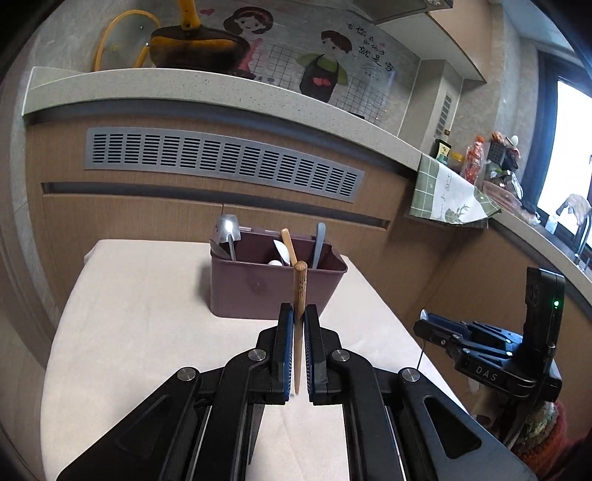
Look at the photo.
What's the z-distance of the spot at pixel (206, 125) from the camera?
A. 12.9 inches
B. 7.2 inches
A.
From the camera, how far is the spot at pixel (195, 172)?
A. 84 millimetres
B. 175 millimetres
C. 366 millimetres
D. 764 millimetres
C.
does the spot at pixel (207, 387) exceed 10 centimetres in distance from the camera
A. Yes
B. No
B.
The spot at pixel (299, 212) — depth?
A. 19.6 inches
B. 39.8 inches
A.
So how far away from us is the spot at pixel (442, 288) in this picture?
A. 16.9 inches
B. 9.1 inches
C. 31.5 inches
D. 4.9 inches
C.
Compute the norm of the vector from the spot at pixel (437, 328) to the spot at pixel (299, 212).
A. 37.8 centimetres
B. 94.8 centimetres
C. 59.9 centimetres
A.
